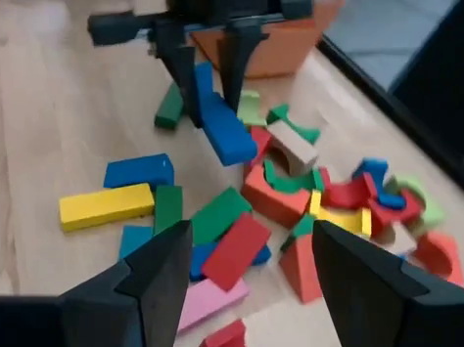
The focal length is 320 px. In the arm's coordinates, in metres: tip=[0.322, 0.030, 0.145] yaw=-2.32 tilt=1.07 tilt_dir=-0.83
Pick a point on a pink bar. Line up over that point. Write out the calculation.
Pink bar: pixel (208, 298)
Where the gripper would land: (208, 332)
Gap right in the picture ≈ 0.001 m
Gap up in the picture ≈ 0.027 m
Picture right, in the arm's axes = (cos(yaw), sin(yaw)) = (cos(-2.32), sin(-2.32)) = (-0.681, -0.732)
Picture up, in the arm's axes = (-sin(yaw), cos(yaw)) = (0.732, -0.681)
Move = gap right × picture right + gap up × picture up = 0.001 × (-0.681, -0.732) + 0.027 × (0.732, -0.681) = (0.019, -0.019) m
Target = tip + move = (0.322, 0.030) + (0.019, -0.019) = (0.341, 0.011) m
Distance to move = √(0.019² + (-0.019)²) = 0.027 m
Lined up to begin with (within 0.02 m)? 0.027 ≥ 0.02, so no
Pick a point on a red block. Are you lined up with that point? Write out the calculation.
Red block: pixel (243, 242)
Where the gripper would land: (208, 332)
Gap right in the picture ≈ 0.026 m
Gap up in the picture ≈ 0.068 m
Picture right, in the arm's axes = (cos(yaw), sin(yaw)) = (cos(-2.32), sin(-2.32)) = (-0.681, -0.732)
Picture up, in the arm's axes = (-sin(yaw), cos(yaw)) = (0.732, -0.681)
Move = gap right × picture right + gap up × picture up = 0.026 × (-0.681, -0.732) + 0.068 × (0.732, -0.681) = (0.032, -0.065) m
Target = tip + move = (0.322, 0.030) + (0.032, -0.065) = (0.354, -0.035) m
Distance to move = √(0.032² + (-0.065)²) = 0.072 m
Lined up (within 0.02 m)? 0.072 ≥ 0.02, so no
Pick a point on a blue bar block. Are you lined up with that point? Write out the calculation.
Blue bar block: pixel (149, 169)
Where the gripper would land: (208, 332)
Gap right in the picture ≈ -0.059 m
Gap up in the picture ≈ 0.139 m
Picture right, in the arm's axes = (cos(yaw), sin(yaw)) = (cos(-2.32), sin(-2.32)) = (-0.681, -0.732)
Picture up, in the arm's axes = (-sin(yaw), cos(yaw)) = (0.732, -0.681)
Move = gap right × picture right + gap up × picture up = -0.059 × (-0.681, -0.732) + 0.139 × (0.732, -0.681) = (0.142, -0.051) m
Target = tip + move = (0.322, 0.030) + (0.142, -0.051) = (0.464, -0.021) m
Distance to move = √(0.142² + (-0.051)²) = 0.151 m
Lined up (within 0.02 m)? 0.151 ≥ 0.02, so no
